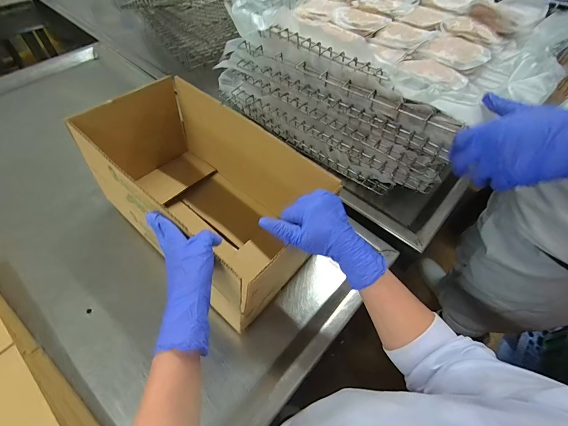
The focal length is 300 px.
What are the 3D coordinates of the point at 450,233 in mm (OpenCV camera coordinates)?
(805, 101, 1442)

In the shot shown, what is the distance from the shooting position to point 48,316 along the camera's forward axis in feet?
1.633

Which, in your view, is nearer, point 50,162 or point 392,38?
point 392,38

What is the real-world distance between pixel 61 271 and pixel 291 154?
1.542ft

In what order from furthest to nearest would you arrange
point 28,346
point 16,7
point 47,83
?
point 16,7, point 47,83, point 28,346

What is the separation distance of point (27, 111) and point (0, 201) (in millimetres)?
289

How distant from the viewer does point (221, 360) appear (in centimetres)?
46.6

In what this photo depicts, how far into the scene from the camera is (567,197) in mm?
470

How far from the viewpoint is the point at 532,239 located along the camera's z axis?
21.21 inches

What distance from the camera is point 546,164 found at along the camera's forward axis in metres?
0.299

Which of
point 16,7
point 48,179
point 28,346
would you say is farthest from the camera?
point 16,7

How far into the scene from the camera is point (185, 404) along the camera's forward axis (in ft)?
0.913

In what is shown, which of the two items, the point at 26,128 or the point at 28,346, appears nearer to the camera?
the point at 28,346

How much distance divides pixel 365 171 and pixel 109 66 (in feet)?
2.845

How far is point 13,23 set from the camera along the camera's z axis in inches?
46.02

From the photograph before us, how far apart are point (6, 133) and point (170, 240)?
0.786m

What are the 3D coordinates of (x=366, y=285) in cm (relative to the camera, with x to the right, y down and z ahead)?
(10.3, 9.1, 37.0)

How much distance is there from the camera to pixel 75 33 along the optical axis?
119.7 cm

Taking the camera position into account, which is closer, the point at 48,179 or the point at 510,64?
the point at 510,64

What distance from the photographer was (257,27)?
549 mm

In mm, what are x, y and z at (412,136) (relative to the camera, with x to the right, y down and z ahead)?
(225, -135, 525)

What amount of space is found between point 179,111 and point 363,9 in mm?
437

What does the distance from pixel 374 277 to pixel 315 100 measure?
405mm
